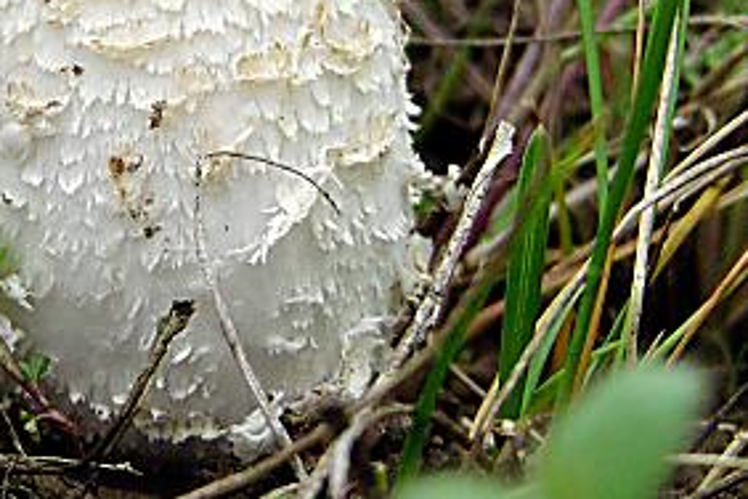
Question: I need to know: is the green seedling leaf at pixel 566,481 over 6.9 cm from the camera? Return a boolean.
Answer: True

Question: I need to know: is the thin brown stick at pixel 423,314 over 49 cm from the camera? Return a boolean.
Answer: False

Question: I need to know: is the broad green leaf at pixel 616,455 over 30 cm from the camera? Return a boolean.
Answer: False

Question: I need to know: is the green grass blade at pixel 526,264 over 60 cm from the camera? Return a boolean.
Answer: False

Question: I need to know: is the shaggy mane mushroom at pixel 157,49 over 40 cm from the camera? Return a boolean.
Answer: False

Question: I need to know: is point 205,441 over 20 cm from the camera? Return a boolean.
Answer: True

